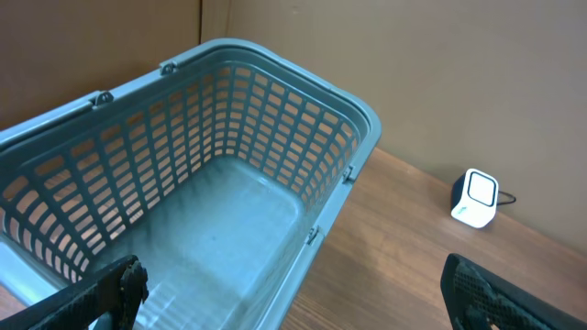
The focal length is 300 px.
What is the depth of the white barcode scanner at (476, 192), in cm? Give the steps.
Real span ≈ 14.0 cm
Opposite edges: (464, 221), (486, 173)
Span in the image = √((486 − 464)² + (221 − 173)²) = 53 px
Distance from the camera = focal length × real span ÷ span in the image = 300 × 14.0 ÷ 53 = 79.2 cm
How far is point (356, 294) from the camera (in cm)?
55.4
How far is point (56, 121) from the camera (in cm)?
29.4
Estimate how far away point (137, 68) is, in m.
0.642
